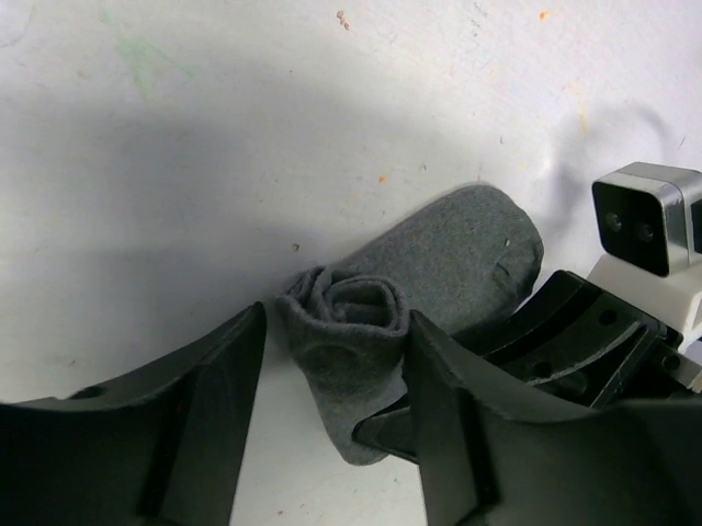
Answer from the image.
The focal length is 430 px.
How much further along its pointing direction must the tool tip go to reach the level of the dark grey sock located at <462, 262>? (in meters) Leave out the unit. 0.046
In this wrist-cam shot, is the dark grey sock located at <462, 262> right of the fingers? Yes
